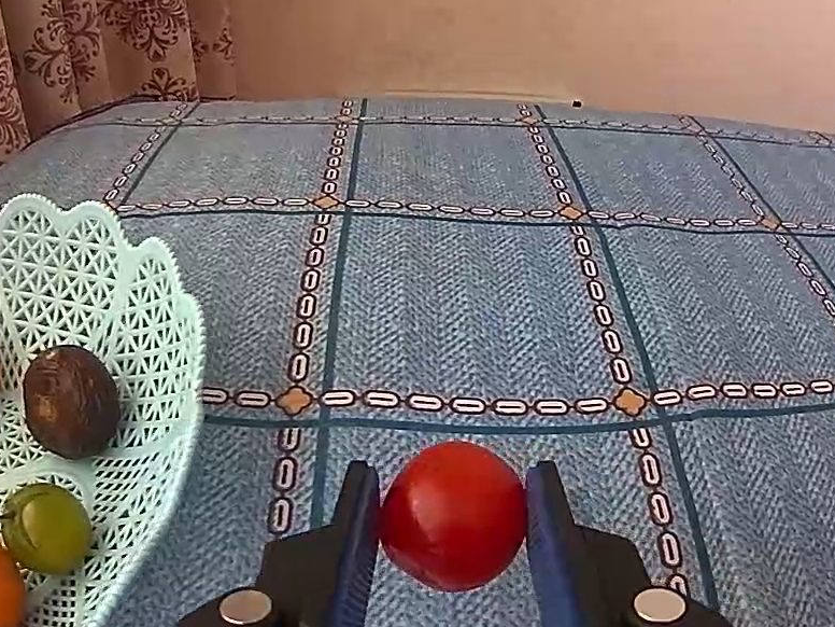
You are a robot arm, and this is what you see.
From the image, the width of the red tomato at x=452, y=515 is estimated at 2.7 centimetres.
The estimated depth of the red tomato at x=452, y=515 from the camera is 11.4 centimetres.
